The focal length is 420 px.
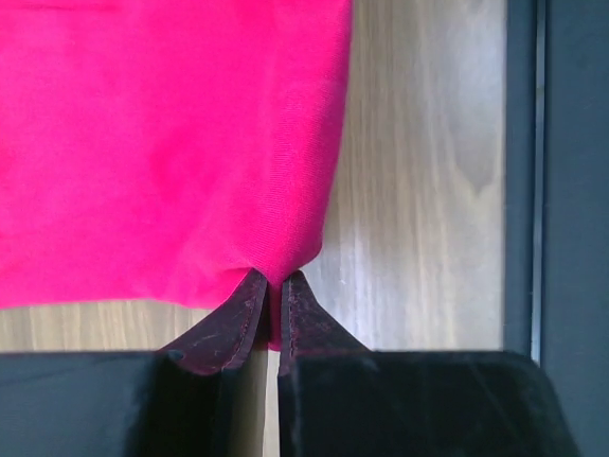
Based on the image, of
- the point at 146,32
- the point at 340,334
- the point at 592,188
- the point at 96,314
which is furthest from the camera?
the point at 96,314

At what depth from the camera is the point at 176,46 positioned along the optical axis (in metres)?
0.29

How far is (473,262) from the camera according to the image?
0.890 feet

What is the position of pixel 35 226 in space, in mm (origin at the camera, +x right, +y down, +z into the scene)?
(-217, -2, 327)

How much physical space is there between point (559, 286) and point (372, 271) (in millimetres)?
116

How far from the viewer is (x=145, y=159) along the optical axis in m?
0.30

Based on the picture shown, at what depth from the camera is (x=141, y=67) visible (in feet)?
0.99

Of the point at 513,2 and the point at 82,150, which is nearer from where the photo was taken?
the point at 513,2

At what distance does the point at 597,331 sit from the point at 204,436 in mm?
280

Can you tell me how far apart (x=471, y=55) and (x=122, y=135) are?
0.25m

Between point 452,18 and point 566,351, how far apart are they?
221 mm

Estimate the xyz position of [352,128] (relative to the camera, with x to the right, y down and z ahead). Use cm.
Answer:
(3.2, -6.8, 28.4)

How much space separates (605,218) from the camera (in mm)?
250

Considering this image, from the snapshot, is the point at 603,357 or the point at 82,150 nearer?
the point at 603,357

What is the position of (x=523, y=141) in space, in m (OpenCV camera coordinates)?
(0.136, -0.054, 0.259)

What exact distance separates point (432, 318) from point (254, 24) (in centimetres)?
23.0

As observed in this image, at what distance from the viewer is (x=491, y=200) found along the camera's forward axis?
26.6cm

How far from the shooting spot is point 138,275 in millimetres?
315

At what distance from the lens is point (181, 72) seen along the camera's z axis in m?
0.29

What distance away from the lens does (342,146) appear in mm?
286

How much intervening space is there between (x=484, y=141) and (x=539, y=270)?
88mm

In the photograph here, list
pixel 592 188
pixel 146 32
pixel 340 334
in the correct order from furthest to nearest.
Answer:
1. pixel 146 32
2. pixel 592 188
3. pixel 340 334

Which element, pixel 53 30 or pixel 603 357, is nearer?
pixel 603 357
